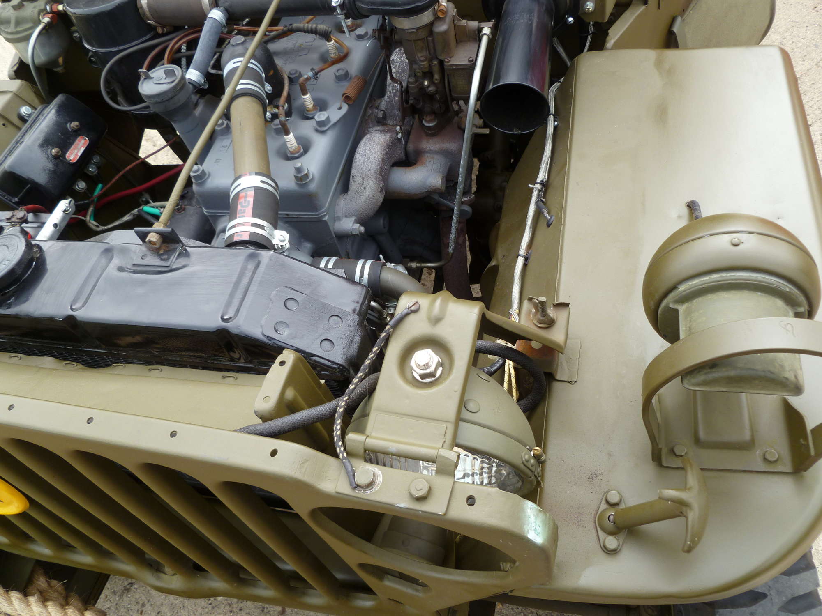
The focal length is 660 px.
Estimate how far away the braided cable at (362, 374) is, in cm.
52.0
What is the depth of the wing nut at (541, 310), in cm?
55.7
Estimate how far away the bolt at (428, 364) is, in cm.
49.7
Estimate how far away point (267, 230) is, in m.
0.636
